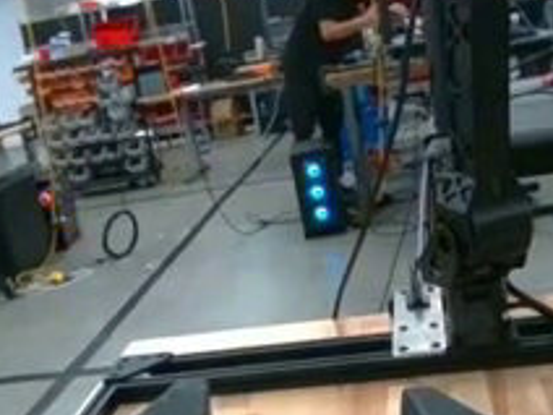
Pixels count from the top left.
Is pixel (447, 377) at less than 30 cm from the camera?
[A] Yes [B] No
[B] No
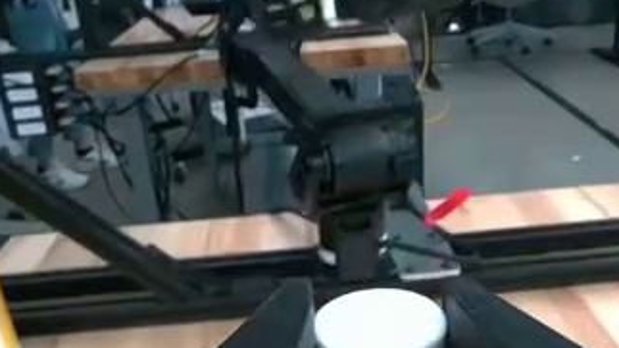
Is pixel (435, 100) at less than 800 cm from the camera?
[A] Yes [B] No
[A] Yes
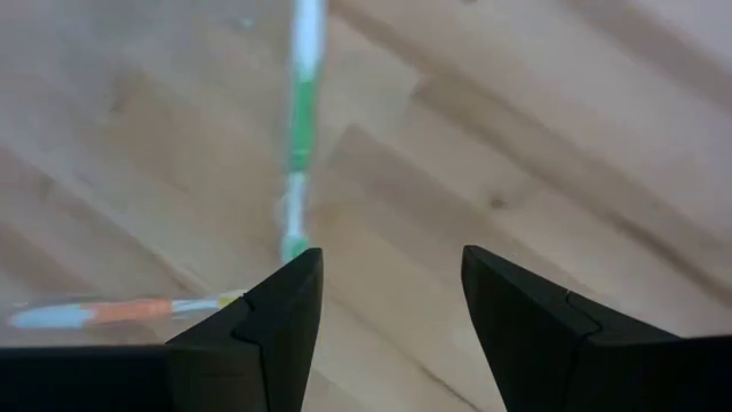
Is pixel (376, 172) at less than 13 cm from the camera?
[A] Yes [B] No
[B] No
